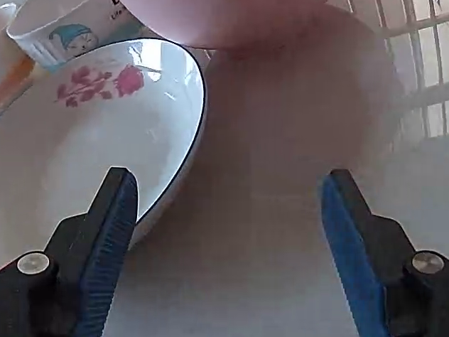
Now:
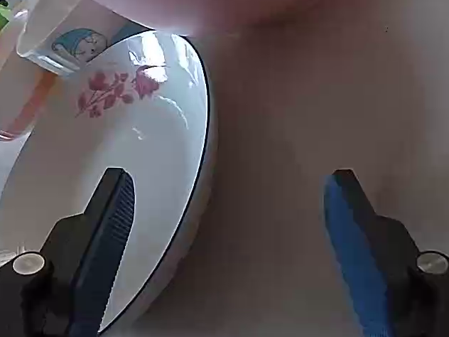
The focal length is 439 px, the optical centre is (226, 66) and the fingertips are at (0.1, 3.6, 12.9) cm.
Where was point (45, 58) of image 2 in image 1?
[37, 45]
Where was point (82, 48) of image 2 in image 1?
[74, 43]
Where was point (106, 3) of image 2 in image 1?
[127, 2]
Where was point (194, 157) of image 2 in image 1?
[175, 156]
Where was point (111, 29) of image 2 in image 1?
[105, 31]
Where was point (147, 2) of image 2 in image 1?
[161, 10]
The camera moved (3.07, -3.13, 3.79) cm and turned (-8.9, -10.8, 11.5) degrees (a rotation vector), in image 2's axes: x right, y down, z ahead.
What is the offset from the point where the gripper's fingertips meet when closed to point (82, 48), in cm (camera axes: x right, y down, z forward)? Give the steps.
Match in image 1: (74, 43)
Lens distortion: small
With the camera's turn undone = (74, 43) rotated by (8.9, 10.8, -11.5) degrees = (152, -2)
Shift in x = 152 - 82 = 70 px
Pixels from centre = 152 - 226 = -74 px
Depth = (focal length * move right - pixels from centre * move ahead) / shift = (439 * 3.07 - (-74) * 3.79) / 70 = (1347.73 - (-280.46)) / 70 = 1628.19 / 70 = 23.3 cm
Right of the camera ~ -8.0 cm
Down from the camera ~ -1.0 cm
From the fingertips = (right, down, depth) - fingertips = (-8.0, -1.0, 23.3) - (0.1, 3.6, 12.9) = (-8.1, -4.6, 10.4) cm
Between the fingers? no
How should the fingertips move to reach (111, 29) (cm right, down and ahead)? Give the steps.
Match in image 1: (105, 31)
Lens distortion: small
With the camera's turn undone = (105, 31) rotated by (8.9, 10.8, -11.5) degrees = (177, -20)
Shift in x = 177 - 111 = 66 px
Pixels from centre = 177 - 226 = -49 px
Depth = (focal length * move right - pixels from centre * move ahead) / shift = (439 * 3.07 - (-49) * 3.79) / 66 = (1347.73 - (-185.71)) / 66 = 1533.44 / 66 = 23.2 cm
Right of the camera = (x - centre x) * depth / focal length = (111 - 226) * 23.2 / 439 = -6.1 cm
Down from the camera = (y - centre y) * depth / focal length = (29 - 66) * 23.2 / 439 = -2.0 cm
From the fingertips = (right, down, depth) - fingertips = (-6.1, -2.0, 23.2) - (0.1, 3.6, 12.9) = (-6.2, -5.6, 10.3) cm
Between the fingers? no
